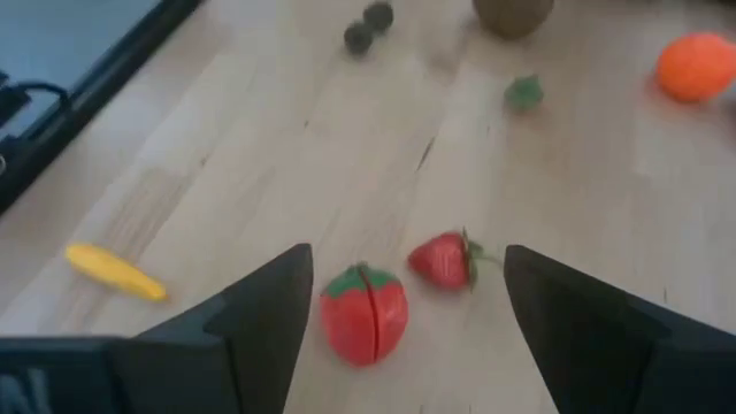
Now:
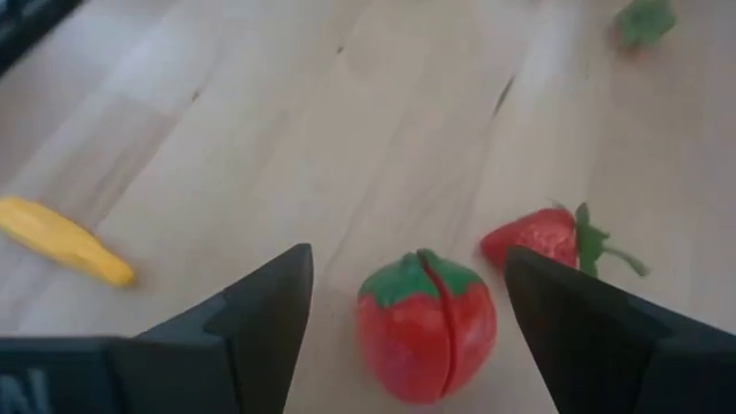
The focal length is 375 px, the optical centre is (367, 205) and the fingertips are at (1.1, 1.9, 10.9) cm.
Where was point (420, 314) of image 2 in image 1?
[355, 302]
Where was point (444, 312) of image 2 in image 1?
[370, 300]
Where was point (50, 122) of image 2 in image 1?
[99, 186]
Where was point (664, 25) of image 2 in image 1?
[538, 96]
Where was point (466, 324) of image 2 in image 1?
[384, 308]
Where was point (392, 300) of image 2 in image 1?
[340, 295]
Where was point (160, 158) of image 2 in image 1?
[181, 208]
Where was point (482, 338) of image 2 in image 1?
[397, 317]
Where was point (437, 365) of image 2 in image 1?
[366, 332]
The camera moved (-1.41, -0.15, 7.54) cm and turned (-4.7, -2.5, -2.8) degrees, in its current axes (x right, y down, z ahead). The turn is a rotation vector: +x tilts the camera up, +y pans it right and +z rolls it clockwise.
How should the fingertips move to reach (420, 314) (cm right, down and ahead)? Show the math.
Same point in image 1: (355, 302)
Lens distortion: small
Without the rotation = (355, 302) rotated by (4.7, 2.5, 2.8) degrees = (368, 269)
Disparity in x = 368 - 420 = -52 px
Pixels from centre = 368 - 367 = 1 px
Depth = (focal length · move right - pixels from centre · move ahead) / disparity = (375 · (-1.41) - 1 · 7.54) / (-52) = (-528.75 - 7.54) / (-52) = -536.29 / (-52) = 10.3 cm
Right of the camera = (x - centre x) · depth / focal length = (420 - 367) · 10.3 / 375 = 1.5 cm
Down from the camera = (y - centre y) · depth / focal length = (314 - 205) · 10.3 / 375 = 3.0 cm
Offset = (right, down, depth) - fingertips = (1.5, 3.0, 10.3) - (1.1, 1.9, 10.9) = (0.4, 1.1, -0.6) cm
Would closing now pinch that exact spot? yes
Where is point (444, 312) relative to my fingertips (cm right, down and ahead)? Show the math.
Same point in image 1: (370, 300)
Lens distortion: small
Without the rotation = (370, 300) rotated by (4.7, 2.5, 2.8) degrees = (382, 268)
Disparity in x = 382 - 444 = -62 px
Pixels from centre = 382 - 367 = 15 px
Depth = (focal length · move right - pixels from centre · move ahead) / disparity = (375 · (-1.41) - 15 · 7.54) / (-62) = (-528.75 - 113.1) / (-62) = -641.85 / (-62) = 10.4 cm
Right of the camera = (x - centre x) · depth / focal length = (444 - 367) · 10.4 / 375 = 2.1 cm
Down from the camera = (y - centre y) · depth / focal length = (312 - 205) · 10.4 / 375 = 3.0 cm
Offset = (right, down, depth) - fingertips = (2.1, 3.0, 10.4) - (1.1, 1.9, 10.9) = (1.0, 1.1, -0.5) cm
Would closing now pinch that exact spot? yes
